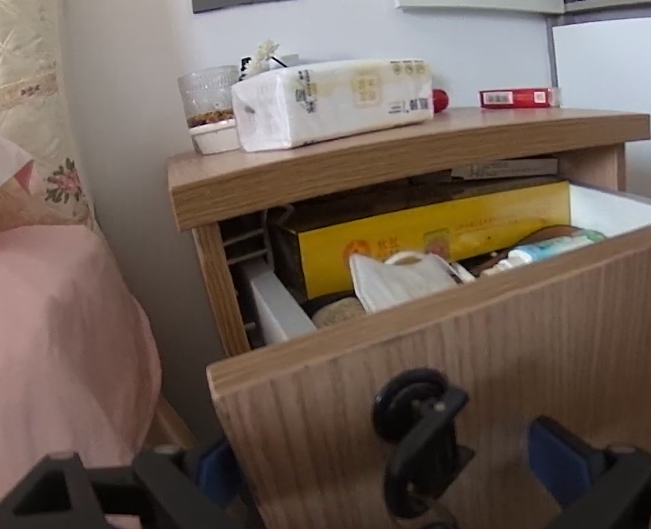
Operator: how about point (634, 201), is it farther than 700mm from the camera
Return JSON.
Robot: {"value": false}
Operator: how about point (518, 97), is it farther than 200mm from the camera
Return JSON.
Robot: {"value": true}
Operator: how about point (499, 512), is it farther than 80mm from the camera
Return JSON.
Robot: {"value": true}
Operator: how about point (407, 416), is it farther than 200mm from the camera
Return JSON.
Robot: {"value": false}
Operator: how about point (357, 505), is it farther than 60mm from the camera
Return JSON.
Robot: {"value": true}
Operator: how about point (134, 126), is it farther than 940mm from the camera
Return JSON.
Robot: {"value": false}
